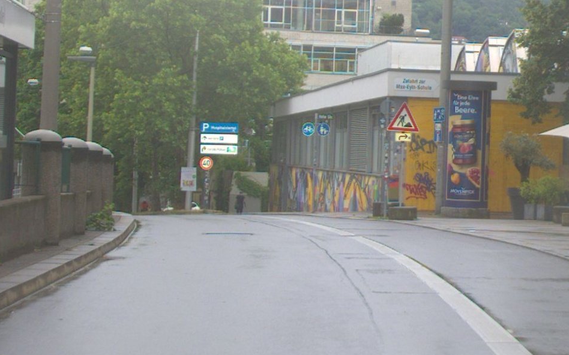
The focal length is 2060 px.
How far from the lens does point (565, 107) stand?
2622 inches

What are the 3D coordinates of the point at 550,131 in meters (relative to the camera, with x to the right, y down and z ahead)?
(7.30, -1.25, 56.24)

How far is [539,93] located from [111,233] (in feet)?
113

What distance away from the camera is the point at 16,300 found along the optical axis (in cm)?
1701

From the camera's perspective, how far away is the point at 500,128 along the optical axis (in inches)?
2438

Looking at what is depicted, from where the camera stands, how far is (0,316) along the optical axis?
52.1 feet

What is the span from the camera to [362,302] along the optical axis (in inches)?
705

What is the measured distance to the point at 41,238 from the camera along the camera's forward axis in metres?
23.5

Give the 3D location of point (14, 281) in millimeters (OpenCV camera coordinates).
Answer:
(-2365, 903, 18183)

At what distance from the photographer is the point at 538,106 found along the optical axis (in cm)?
6223

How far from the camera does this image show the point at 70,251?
75.4 ft

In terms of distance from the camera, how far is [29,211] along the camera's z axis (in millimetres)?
22190

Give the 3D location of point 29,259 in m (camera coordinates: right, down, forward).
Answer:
(-2.64, 0.84, 21.47)
